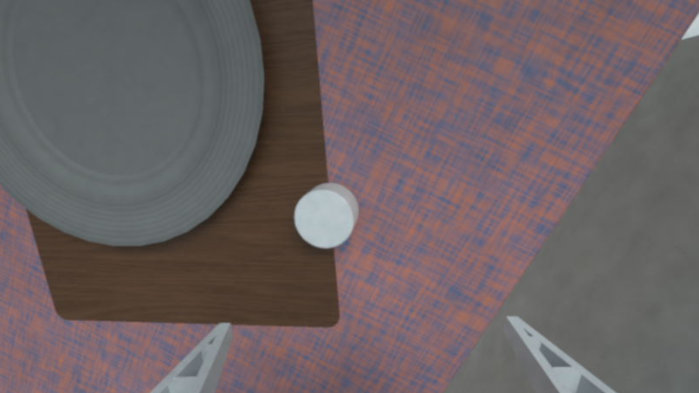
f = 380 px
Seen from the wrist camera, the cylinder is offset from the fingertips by 19 millimetres left.
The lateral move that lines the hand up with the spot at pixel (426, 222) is 49 millimetres right.
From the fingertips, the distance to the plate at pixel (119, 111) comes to 241 millimetres.
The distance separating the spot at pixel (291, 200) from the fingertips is 144 millimetres.
